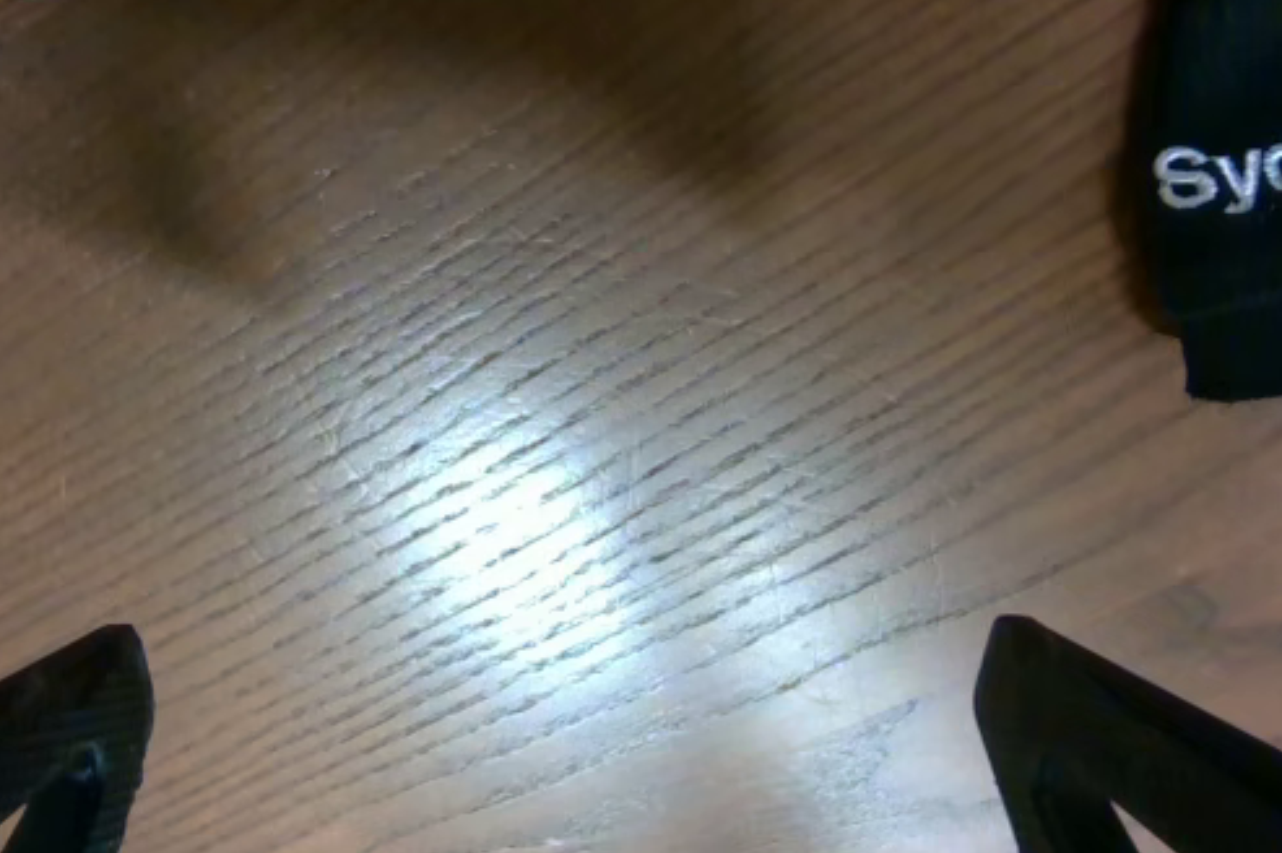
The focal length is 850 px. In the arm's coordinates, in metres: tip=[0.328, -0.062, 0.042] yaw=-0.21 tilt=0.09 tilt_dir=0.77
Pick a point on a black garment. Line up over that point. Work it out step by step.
Black garment: at (1267, 110)
Going straight down, the gripper lands at: (541, 476)
Error right in the picture ≈ 0.106 m
Error up in the picture ≈ 0.060 m
Picture right, in the arm's axes = (cos(yaw), sin(yaw)) = (cos(-0.21), sin(-0.21)) = (0.978, -0.208)
Picture up, in the arm's axes = (-sin(yaw), cos(yaw)) = (0.208, 0.978)
Move = error right * picture right + error up * picture up = 0.106 * (0.978, -0.208) + 0.060 * (0.208, 0.978) = (0.116, 0.037) m
Goal = tip + move = (0.328, -0.062) + (0.116, 0.037) = (0.444, -0.025) m
Distance to move = sqrt(0.116^2 + 0.037^2) = 0.122 m
Already lined up (within 0.02 m)? 0.122 >= 0.02, so no
